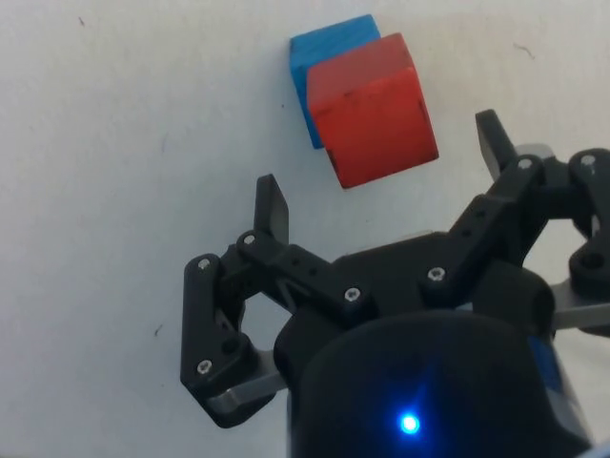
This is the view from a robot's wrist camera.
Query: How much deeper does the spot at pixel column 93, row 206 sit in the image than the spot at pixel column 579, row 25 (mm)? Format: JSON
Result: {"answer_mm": 72}
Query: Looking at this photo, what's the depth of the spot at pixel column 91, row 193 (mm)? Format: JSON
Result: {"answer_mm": 401}
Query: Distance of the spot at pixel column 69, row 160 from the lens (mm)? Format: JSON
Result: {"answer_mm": 386}
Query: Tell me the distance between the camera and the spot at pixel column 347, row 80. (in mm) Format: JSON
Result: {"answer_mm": 256}
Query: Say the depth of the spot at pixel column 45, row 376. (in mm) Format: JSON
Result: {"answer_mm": 513}
